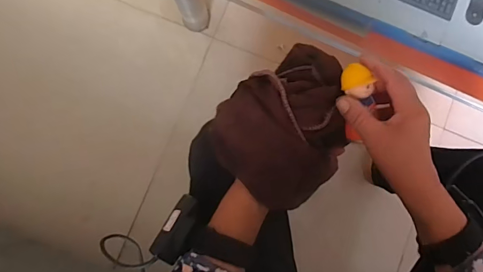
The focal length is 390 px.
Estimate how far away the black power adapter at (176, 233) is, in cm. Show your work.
Endpoints: (194, 198), (158, 259)
Actual span: about 7.6 cm
Span in pixels = sqrt((194 - 158)^2 + (259 - 198)^2) = 71 px
Distance = focal length * actual span / span in pixels = 390 * 7.6 / 71 = 41.7 cm
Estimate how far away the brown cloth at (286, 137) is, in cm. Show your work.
Endpoints: (229, 171), (339, 61)
Actual span: about 16.3 cm
Span in pixels = sqrt((339 - 229)^2 + (171 - 61)^2) = 156 px
Distance = focal length * actual span / span in pixels = 390 * 16.3 / 156 = 40.8 cm
